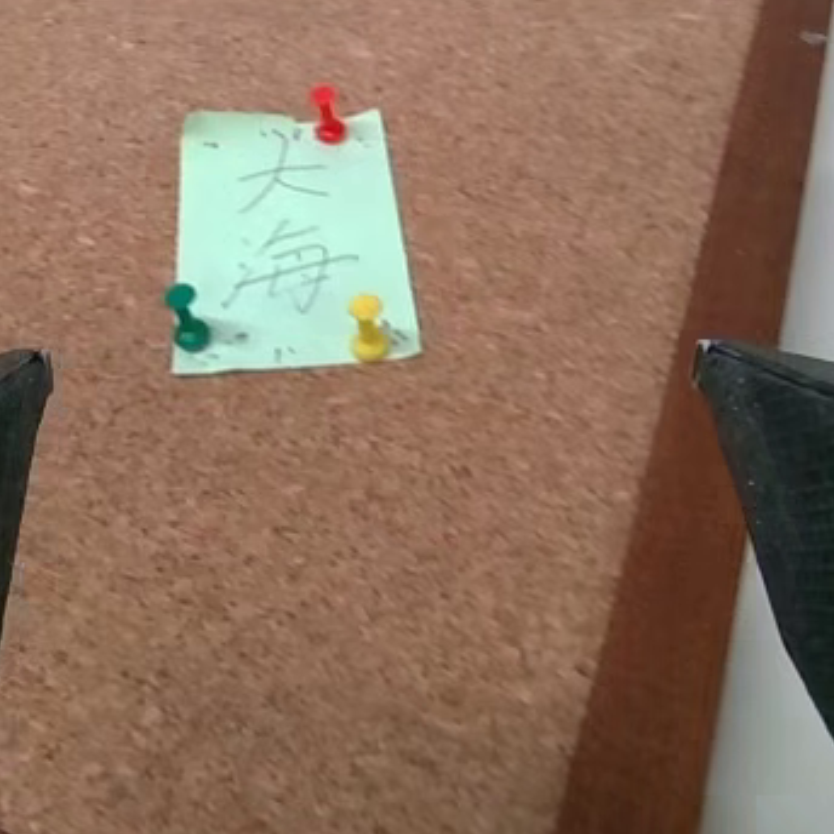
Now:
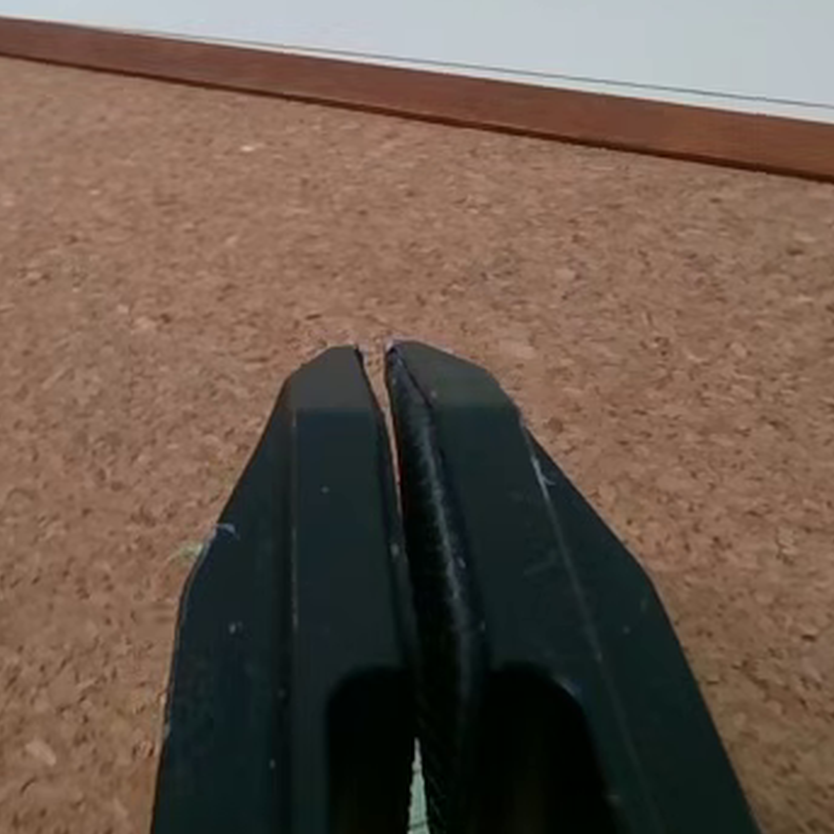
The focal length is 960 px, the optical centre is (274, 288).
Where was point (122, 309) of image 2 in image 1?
[112, 37]
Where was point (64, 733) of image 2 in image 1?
[97, 232]
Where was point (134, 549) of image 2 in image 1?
[131, 155]
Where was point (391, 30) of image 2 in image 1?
out of view
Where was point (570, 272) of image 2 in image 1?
[399, 11]
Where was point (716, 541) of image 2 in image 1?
[457, 138]
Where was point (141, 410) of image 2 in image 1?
[129, 90]
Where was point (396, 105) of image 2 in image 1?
out of view
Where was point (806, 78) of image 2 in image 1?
out of view
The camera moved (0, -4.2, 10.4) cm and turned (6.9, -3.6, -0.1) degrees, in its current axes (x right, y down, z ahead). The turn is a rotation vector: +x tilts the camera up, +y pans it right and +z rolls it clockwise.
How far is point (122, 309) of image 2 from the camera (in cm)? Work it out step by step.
Match in image 1: (112, 37)
Lens distortion: small
With the camera's turn undone = (112, 37) rotated by (-6.9, 3.6, 0.1) degrees = (177, 159)
Disparity in y = 159 − 309 = -150 px
Pixels from centre = 159 − 288 = -129 px
Depth = (focal length × move down − pixels from centre × move ahead) / disparity = (960 × (-4.2) − (-129) × 10.4) / (-150) = (-4032 − (-1341.6)) / (-150) = -2690.4 / (-150) = 17.9 cm
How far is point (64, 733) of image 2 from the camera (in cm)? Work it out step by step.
Match in image 1: (97, 232)
Lens distortion: small
With the camera's turn undone = (97, 232) rotated by (-6.9, 3.6, 0.1) degrees = (159, 348)
Disparity in y = 348 − 733 = -385 px
Pixels from centre = 348 − 288 = 60 px
Depth = (focal length × move down − pixels from centre × move ahead) / disparity = (960 × (-4.2) − 60 × 10.4) / (-385) = (-4032 − 624) / (-385) = -4656 / (-385) = 12.1 cm
